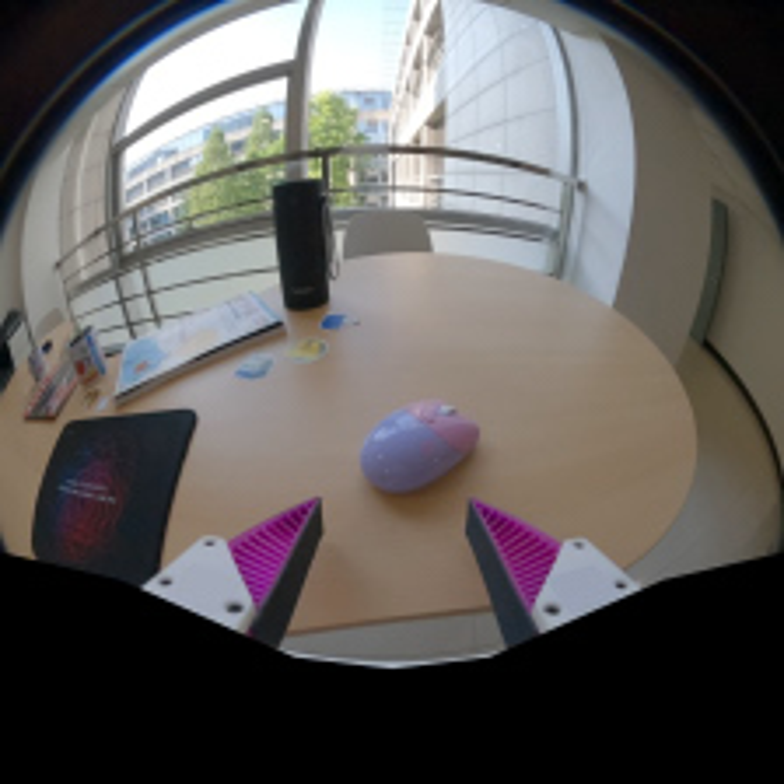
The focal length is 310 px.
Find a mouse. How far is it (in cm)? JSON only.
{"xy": [421, 442], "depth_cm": 21.0}
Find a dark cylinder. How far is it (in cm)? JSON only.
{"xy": [299, 208], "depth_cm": 37.0}
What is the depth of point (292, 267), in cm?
42.6
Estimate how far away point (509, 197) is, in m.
1.315
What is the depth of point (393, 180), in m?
1.270
